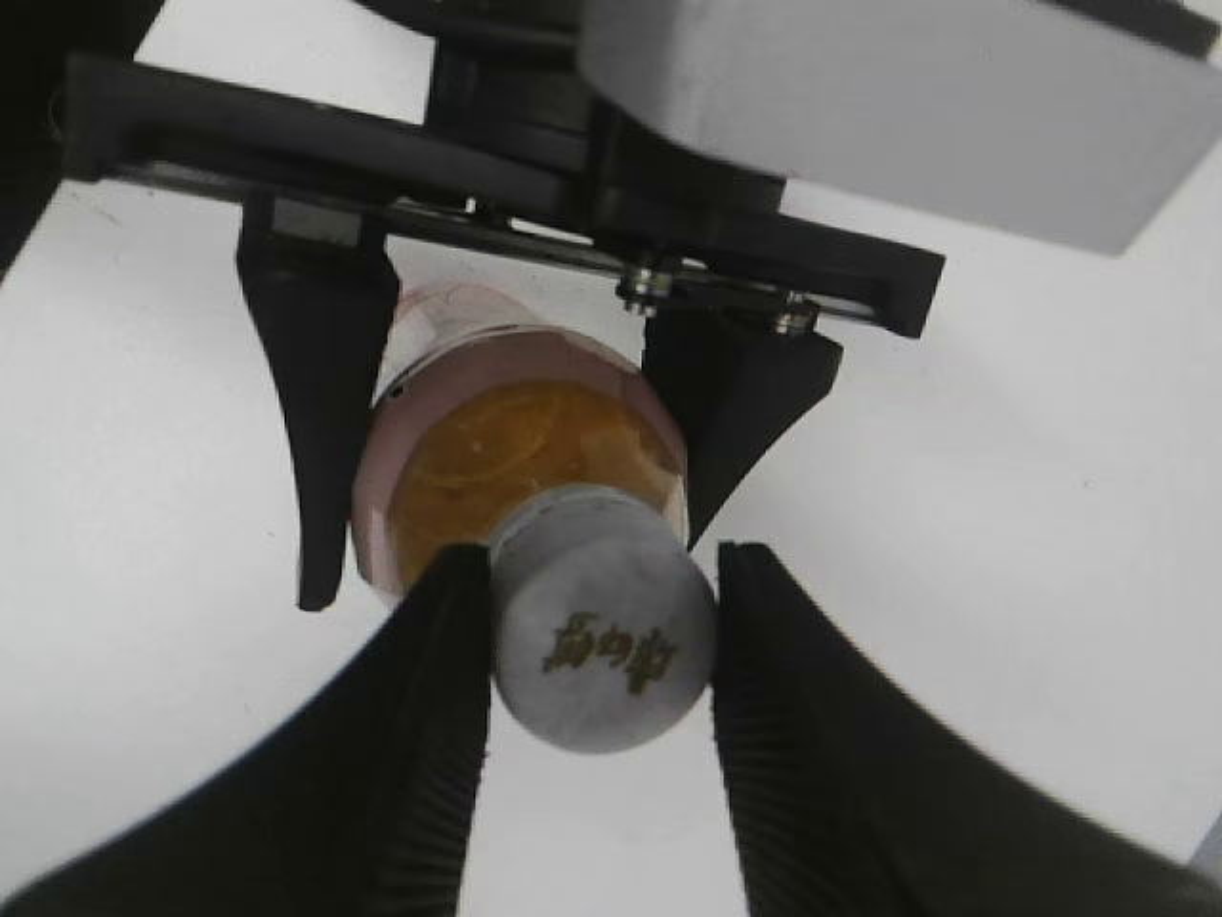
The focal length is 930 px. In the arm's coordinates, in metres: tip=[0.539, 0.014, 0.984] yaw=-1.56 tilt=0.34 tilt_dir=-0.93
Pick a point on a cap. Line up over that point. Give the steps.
Cap: pixel (606, 648)
Spot straight below the gripper: (606, 619)
Gap right in the picture: about -0.003 m
Gap up in the picture: about 0.001 m
Picture right, in the arm's axes = (cos(yaw), sin(yaw)) = (cos(-1.56), sin(-1.56)) = (0.011, -1.000)
Picture up, in the arm's axes = (-sin(yaw), cos(yaw)) = (1.000, 0.011)
Move = gap right * picture right + gap up * picture up = -0.003 * (0.011, -1.000) + 0.001 * (1.000, 0.011) = (0.001, 0.003) m
Goal = tip + move = (0.539, 0.014) + (0.001, 0.003) = (0.540, 0.017) m
Length of the move = sqrt(0.001^2 + 0.003^2) = 0.003 m
Already lined up (within 0.02 m)? 0.003 < 0.02, so yes
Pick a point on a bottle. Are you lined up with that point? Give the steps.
Bottle: pixel (501, 457)
Spot straight below the gripper: (606, 619)
Gap right in the picture: about -0.007 m
Gap up in the picture: about 0.014 m
Picture right, in the arm's axes = (cos(yaw), sin(yaw)) = (cos(-1.56), sin(-1.56)) = (0.011, -1.000)
Picture up, in the arm's axes = (-sin(yaw), cos(yaw)) = (1.000, 0.011)
Move = gap right * picture right + gap up * picture up = -0.007 * (0.011, -1.000) + 0.014 * (1.000, 0.011) = (0.014, 0.007) m
Goal = tip + move = (0.539, 0.014) + (0.014, 0.007) = (0.553, 0.021) m
Length of the move = sqrt(0.014^2 + 0.007^2) = 0.016 m
Lined up (within 0.02 m)? 0.016 < 0.02, so yes
